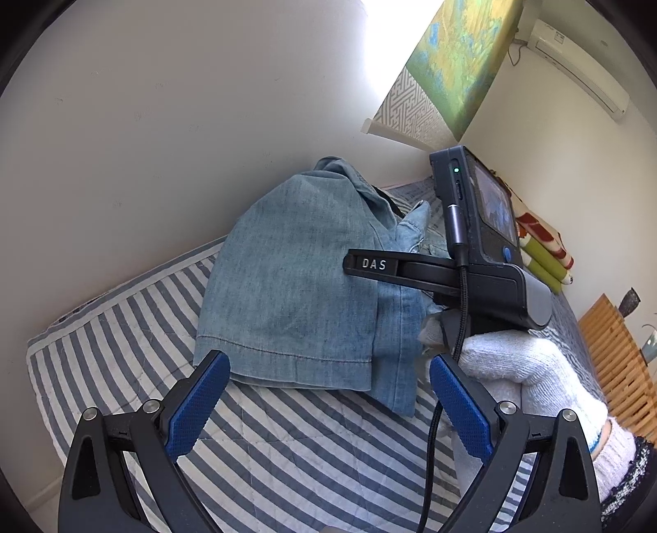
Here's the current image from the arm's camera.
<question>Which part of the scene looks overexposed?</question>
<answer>The upper wall beside the hanging picture</answer>
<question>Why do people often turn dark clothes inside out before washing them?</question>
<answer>It helps reduce fading and wear on the outer side of the fabric.</answer>
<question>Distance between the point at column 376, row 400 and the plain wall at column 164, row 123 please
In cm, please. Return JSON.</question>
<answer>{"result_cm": 37.0}</answer>
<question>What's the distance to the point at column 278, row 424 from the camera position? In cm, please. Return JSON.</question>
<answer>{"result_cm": 20.7}</answer>
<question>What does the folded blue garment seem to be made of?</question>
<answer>Denim</answer>
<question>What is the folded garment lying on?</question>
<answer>A striped quilted bed cover or mattress</answer>
